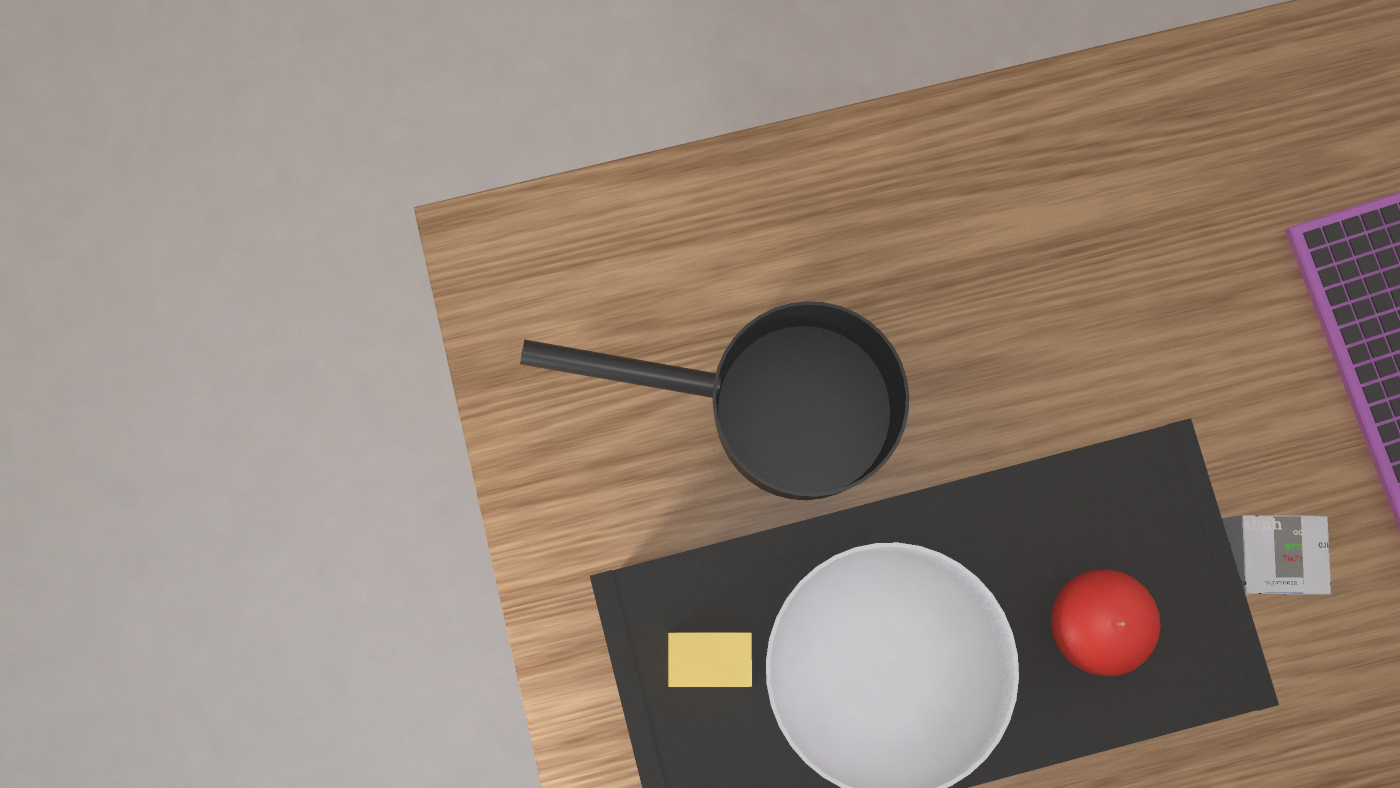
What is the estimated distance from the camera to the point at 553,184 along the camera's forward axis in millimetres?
1392

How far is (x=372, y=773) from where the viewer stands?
193.1 cm

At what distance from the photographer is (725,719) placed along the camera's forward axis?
1085 millimetres

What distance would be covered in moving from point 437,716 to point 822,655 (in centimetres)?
98.8

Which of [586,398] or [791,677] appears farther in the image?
[586,398]

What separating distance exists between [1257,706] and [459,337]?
75.4cm

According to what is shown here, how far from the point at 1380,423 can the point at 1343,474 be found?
57 millimetres

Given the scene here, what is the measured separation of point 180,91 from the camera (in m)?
2.056

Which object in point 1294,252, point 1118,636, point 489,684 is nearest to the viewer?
point 1118,636

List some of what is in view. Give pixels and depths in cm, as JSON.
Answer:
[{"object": "pot", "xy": [783, 396], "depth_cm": 136.0}, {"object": "block", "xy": [709, 659], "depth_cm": 107.1}]

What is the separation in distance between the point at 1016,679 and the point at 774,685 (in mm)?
171

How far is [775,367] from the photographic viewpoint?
1.364 meters

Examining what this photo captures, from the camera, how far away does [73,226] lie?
2031 millimetres

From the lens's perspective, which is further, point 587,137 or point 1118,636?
point 587,137

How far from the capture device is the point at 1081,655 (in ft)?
3.397

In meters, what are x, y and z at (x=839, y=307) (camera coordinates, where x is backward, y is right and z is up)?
(-1.278, 0.121, 0.075)

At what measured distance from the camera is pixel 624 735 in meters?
1.324

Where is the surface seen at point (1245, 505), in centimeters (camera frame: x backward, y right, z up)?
(-134.8, 50.0, -10.2)
